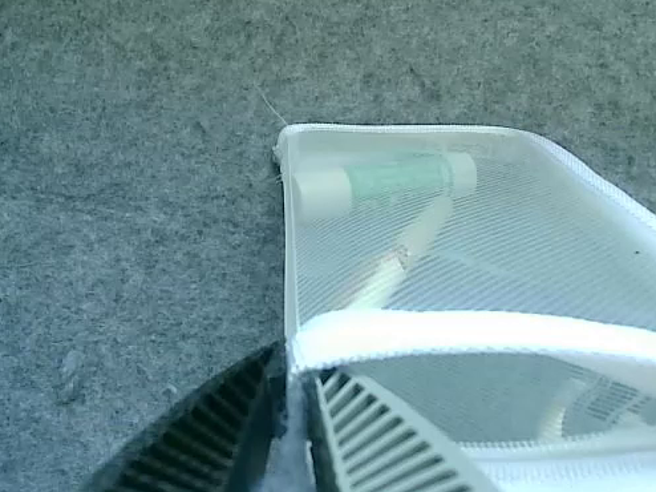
The distance from the green-and-white tube @ (387, 178) to pixel (69, 57) is 173 mm.
Taking depth into account, pixel (318, 162) and the pale stick @ (393, 266) are 64 mm apart.
From the lens, pixel (109, 446) is about 286 mm away.
The distance from the camera to pixel (170, 130) is 305 mm.
The range from the camera to pixel (318, 162) is 300 mm.
The depth of the pale stick @ (393, 266) is 298 mm.
The camera depth at pixel (221, 362) is 292 mm.
